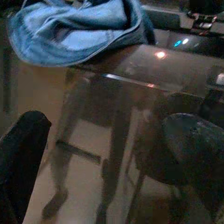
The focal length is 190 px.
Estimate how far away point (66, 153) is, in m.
0.355
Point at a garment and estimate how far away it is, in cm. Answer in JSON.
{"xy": [74, 32], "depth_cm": 23.9}
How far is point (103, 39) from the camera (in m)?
0.222
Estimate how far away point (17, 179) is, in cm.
6.4
